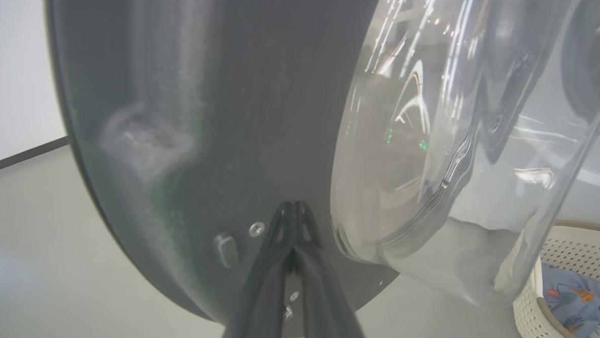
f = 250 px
Find the depth of point (108,321). (Unit: centimeters)
53.1 centimetres
Find the depth of point (500,326). (Unit: centimeters)
44.9 centimetres
Find the depth of point (122,310). (Unit: centimeters)
54.8 centimetres
Find the depth of point (575,242). (Unit: centimeters)
43.8 centimetres
Find the depth of point (515,315). (Unit: centimeters)
44.2 centimetres
